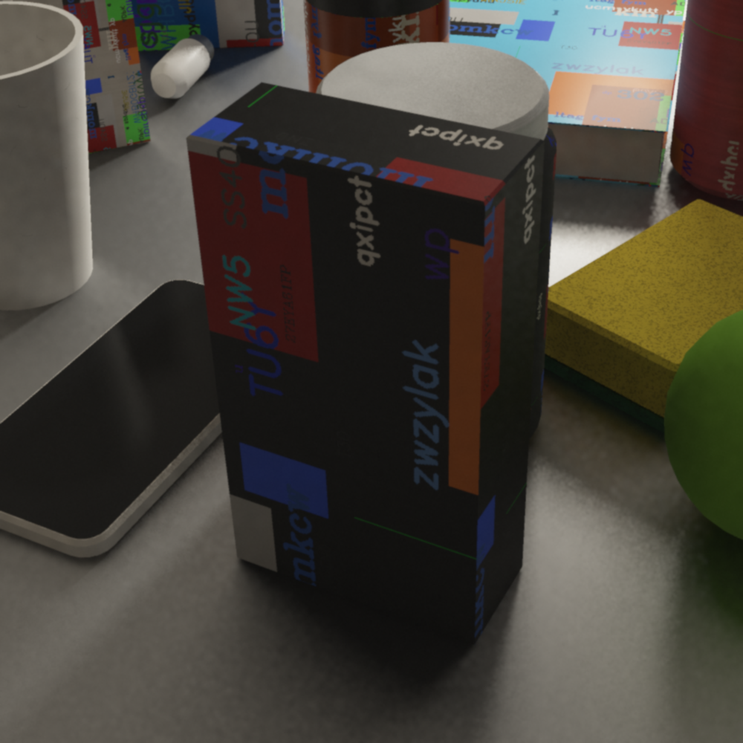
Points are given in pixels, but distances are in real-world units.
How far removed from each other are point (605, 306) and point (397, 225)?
18.8 centimetres

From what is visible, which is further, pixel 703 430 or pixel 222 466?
pixel 222 466

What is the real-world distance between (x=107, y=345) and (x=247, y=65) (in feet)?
0.955

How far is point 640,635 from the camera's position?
420 mm

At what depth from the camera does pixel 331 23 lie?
1.760ft

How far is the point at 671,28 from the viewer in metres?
0.728

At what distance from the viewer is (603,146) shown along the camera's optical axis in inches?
25.39

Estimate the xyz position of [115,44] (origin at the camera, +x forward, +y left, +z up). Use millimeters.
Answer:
(666, 126, 161)

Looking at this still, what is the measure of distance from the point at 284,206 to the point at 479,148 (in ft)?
0.175

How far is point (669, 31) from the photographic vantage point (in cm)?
72.5

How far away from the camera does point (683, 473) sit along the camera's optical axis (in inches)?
17.02

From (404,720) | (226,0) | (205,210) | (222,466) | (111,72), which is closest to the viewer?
(205,210)

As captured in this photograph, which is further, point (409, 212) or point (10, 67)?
point (10, 67)

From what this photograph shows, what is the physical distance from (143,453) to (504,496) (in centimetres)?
14.6

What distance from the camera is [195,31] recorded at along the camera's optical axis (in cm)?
79.1

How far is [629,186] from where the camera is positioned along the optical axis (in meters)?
0.650

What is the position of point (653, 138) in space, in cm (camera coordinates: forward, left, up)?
(63.6, -13.3, 11.0)
